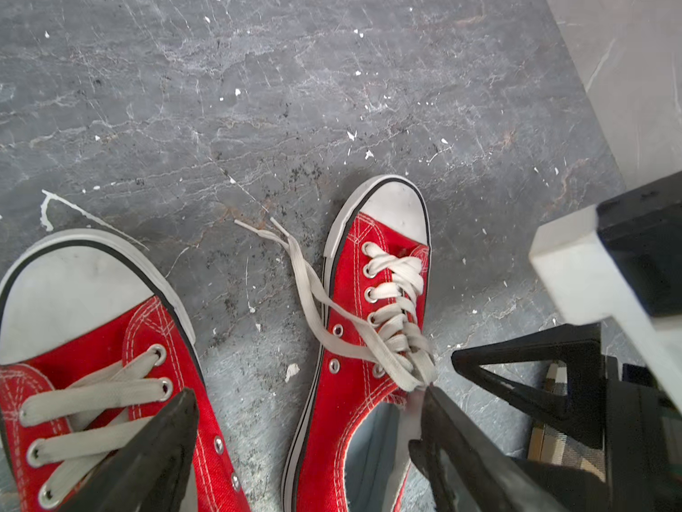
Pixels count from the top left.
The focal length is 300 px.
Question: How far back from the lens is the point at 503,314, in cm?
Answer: 33.6cm

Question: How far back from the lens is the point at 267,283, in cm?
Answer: 22.4cm

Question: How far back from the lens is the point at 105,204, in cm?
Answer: 18.2cm

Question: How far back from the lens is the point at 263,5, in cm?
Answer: 27.6cm

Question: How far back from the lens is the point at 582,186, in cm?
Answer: 47.6cm

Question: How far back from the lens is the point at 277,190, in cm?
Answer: 24.3cm

